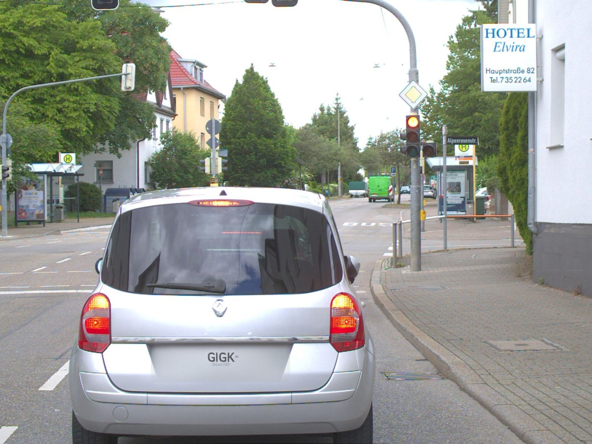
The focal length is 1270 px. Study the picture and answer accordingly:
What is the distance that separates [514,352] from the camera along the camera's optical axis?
11616 mm

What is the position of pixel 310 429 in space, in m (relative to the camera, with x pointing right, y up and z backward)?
(0.08, -1.04, -6.42)

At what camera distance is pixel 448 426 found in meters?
8.50

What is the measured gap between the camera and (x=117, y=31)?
7142cm

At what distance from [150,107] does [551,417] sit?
6478 centimetres

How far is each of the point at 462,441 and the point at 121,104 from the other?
60707 millimetres

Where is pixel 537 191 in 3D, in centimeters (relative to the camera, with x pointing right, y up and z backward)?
(375, 47, -1974)

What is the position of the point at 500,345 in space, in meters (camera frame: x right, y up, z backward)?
(1.96, -1.17, -12.18)

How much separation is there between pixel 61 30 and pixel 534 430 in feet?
204

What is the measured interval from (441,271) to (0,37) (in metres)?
47.4

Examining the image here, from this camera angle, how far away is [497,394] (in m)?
9.58

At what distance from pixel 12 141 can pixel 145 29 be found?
71.3 ft

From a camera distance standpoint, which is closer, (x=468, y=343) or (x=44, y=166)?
(x=468, y=343)

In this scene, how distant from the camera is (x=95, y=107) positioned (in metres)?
64.6

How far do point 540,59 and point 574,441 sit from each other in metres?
11.9

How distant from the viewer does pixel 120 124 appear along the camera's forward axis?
68502 mm

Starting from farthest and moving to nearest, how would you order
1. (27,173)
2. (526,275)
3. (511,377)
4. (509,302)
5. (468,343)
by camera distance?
(27,173) → (526,275) → (509,302) → (468,343) → (511,377)

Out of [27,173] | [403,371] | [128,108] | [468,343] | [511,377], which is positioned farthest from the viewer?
[128,108]

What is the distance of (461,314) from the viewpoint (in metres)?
15.3

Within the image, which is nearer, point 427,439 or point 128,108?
point 427,439

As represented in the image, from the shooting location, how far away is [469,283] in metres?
20.7

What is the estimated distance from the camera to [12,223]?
5498cm

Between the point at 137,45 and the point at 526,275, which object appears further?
the point at 137,45
